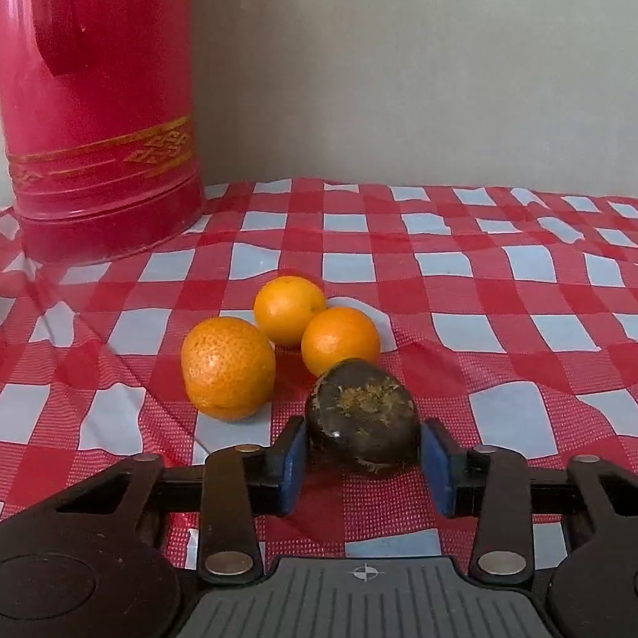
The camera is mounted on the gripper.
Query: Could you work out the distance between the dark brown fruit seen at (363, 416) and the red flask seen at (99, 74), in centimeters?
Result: It's about 23.0 cm.
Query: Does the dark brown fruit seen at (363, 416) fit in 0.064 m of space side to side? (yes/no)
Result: Yes
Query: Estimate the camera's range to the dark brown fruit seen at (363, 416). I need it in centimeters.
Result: Around 13.4 cm.
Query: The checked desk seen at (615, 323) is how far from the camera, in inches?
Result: 9.2 in or so.
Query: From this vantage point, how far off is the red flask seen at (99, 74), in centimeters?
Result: Close to 20.1 cm.
